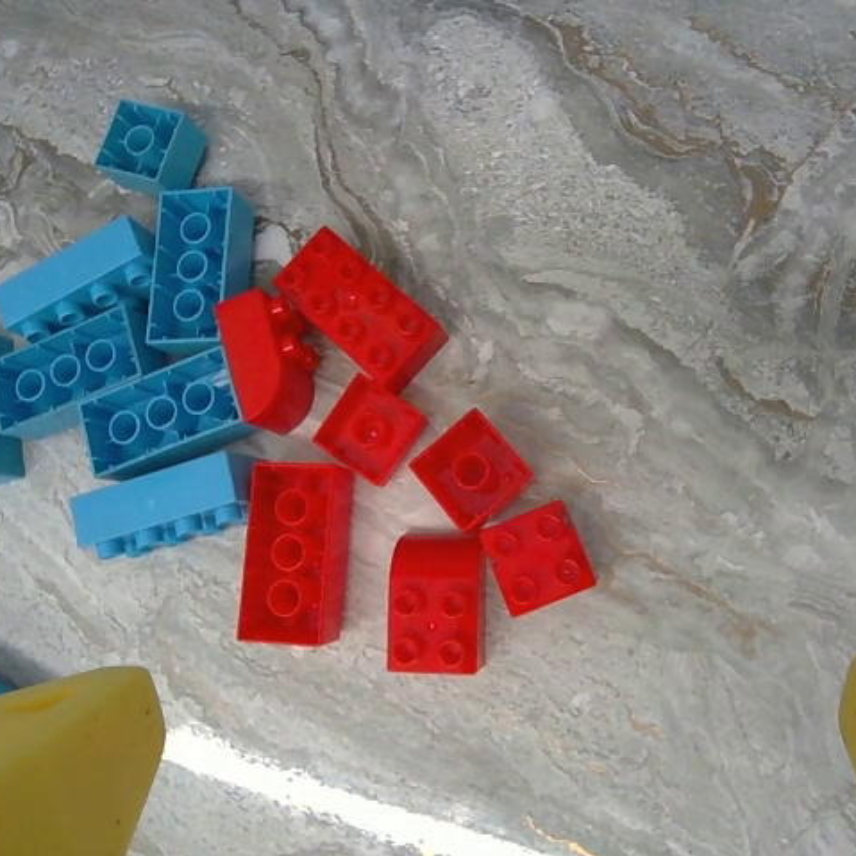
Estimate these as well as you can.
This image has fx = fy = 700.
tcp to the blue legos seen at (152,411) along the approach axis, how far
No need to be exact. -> 7 inches
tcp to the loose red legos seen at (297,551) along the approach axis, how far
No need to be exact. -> 6 inches
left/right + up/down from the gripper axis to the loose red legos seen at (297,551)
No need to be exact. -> left 3 inches / down 3 inches
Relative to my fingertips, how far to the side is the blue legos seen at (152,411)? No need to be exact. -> left 5 inches
